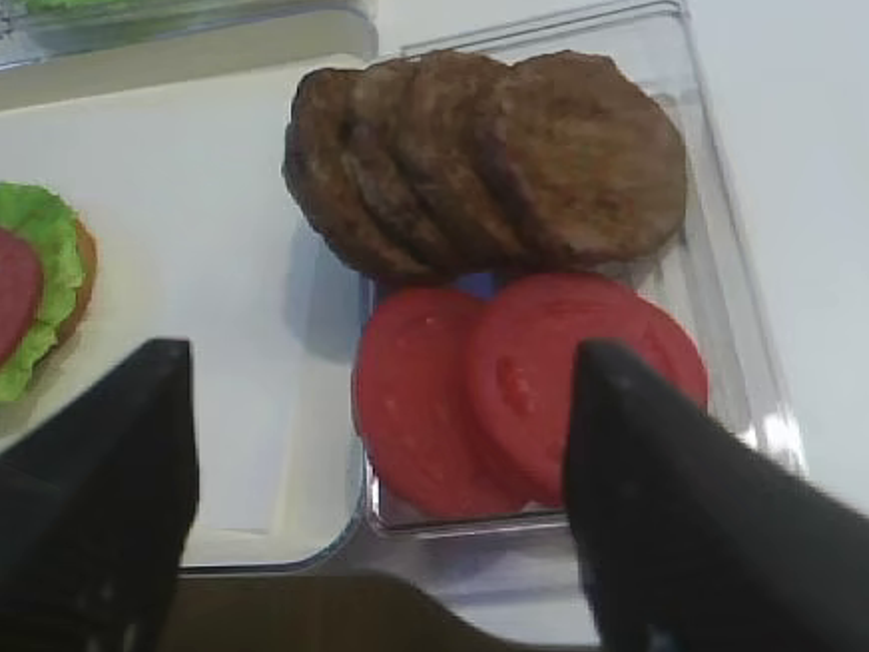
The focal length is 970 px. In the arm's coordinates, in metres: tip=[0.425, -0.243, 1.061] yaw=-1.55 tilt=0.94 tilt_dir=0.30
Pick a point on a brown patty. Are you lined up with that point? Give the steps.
Brown patty: at (580, 160)
Where the gripper would land if it went straight down: (634, 627)
Gap right in the image ≈ 0.003 m
Gap up in the image ≈ 0.156 m
Image right, in the arm's axes = (cos(yaw), sin(yaw)) = (cos(-1.55), sin(-1.55)) = (0.021, -1.000)
Image up, in the arm's axes = (-sin(yaw), cos(yaw)) = (1.000, 0.021)
Move = gap right · image right + gap up · image up = 0.003 · (0.021, -1.000) + 0.156 · (1.000, 0.021) = (0.156, 0.000) m
Goal = tip + move = (0.425, -0.243) + (0.156, 0.000) = (0.581, -0.243) m
Distance to move = √(0.156² + 0.000²) = 0.156 m
Lined up (within 0.02 m)? 0.156 ≥ 0.02, so no
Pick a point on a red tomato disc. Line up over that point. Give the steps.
Red tomato disc: at (407, 379)
Where the gripper would land if it went straight down: (634, 627)
Gap right in the image ≈ -0.060 m
Gap up in the image ≈ 0.073 m
Image right, in the arm's axes = (cos(yaw), sin(yaw)) = (cos(-1.55), sin(-1.55)) = (0.021, -1.000)
Image up, in the arm's axes = (-sin(yaw), cos(yaw)) = (1.000, 0.021)
Move = gap right · image right + gap up · image up = -0.060 · (0.021, -1.000) + 0.073 · (1.000, 0.021) = (0.072, 0.062) m
Goal = tip + move = (0.425, -0.243) + (0.072, 0.062) = (0.497, -0.181) m
Distance to move = √(0.072² + 0.062²) = 0.095 m
Lined up already (within 0.02 m)? 0.095 ≥ 0.02, so no
